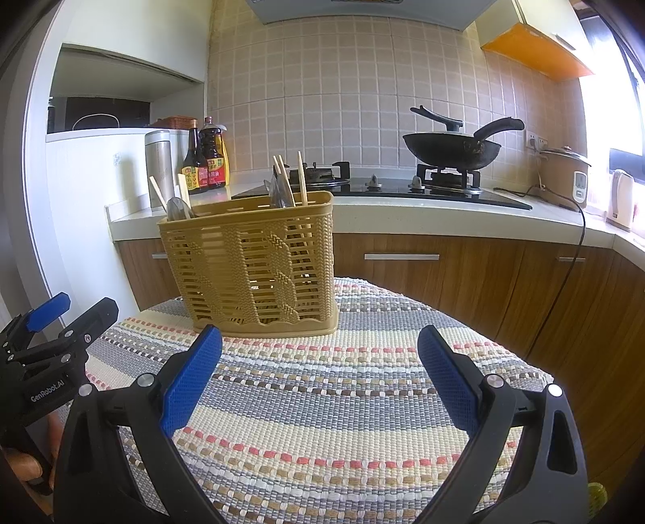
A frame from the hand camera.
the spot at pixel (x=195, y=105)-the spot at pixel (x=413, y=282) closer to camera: The spot at pixel (x=413, y=282).
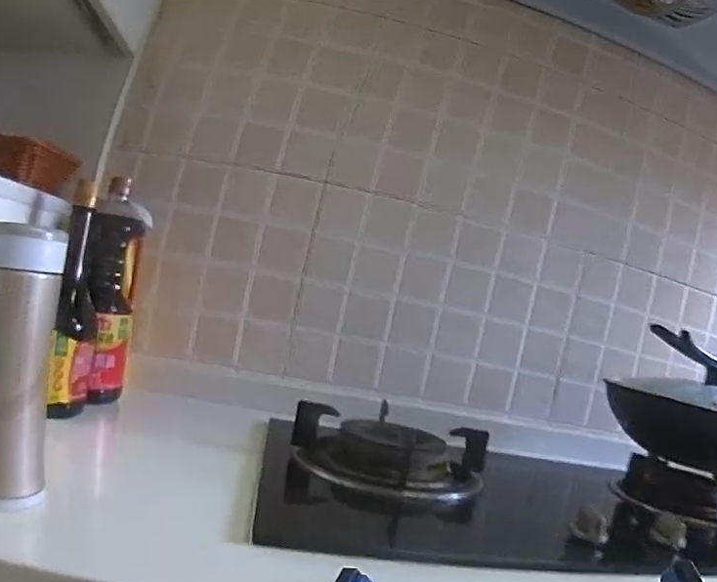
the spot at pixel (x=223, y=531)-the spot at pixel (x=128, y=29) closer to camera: The spot at pixel (x=223, y=531).
